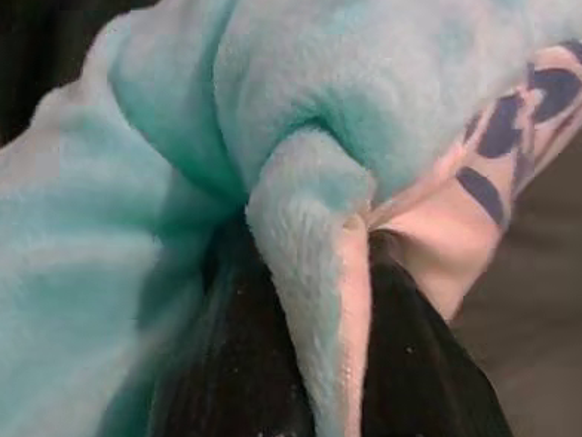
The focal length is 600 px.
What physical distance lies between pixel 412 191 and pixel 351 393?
2.9 centimetres

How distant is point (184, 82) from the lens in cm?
9.7

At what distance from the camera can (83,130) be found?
0.325 feet

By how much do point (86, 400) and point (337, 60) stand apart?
5.6 centimetres

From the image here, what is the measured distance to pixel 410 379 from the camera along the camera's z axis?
6.4cm

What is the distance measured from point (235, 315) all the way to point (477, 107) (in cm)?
4.9

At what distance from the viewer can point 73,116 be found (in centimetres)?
10.1

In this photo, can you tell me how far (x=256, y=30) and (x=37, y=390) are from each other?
5.8 cm

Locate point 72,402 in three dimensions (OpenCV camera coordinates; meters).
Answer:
(-0.029, 0.025, 0.080)

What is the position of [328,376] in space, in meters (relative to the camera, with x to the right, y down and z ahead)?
(0.004, 0.016, 0.063)

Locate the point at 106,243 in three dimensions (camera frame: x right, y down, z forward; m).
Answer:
(-0.028, 0.004, 0.091)

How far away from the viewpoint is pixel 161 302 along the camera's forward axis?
0.307 feet

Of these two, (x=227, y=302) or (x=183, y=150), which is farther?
(x=183, y=150)

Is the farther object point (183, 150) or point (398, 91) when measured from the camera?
point (183, 150)

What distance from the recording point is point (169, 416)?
0.202ft

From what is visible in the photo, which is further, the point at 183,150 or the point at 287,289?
the point at 183,150

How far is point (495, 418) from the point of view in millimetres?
66

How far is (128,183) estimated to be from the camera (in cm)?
9.5

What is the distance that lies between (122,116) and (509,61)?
0.219 ft

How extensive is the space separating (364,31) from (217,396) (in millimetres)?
47

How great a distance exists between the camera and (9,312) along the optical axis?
0.080 meters
